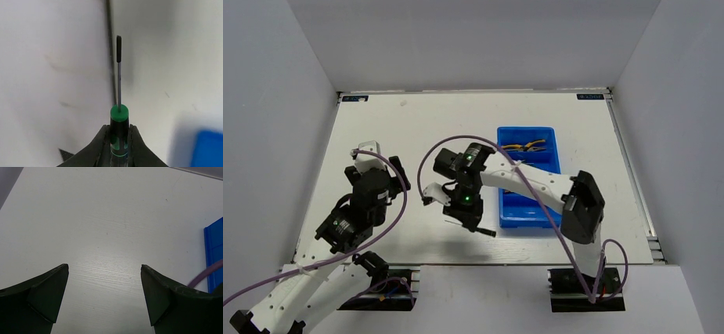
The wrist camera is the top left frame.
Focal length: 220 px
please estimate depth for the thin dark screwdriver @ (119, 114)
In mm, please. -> about 125 mm
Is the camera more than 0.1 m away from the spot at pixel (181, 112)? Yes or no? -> yes
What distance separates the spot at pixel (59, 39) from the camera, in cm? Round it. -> about 29 cm
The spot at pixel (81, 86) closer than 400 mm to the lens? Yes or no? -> yes
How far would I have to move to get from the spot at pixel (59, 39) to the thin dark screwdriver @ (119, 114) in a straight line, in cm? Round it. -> about 19 cm
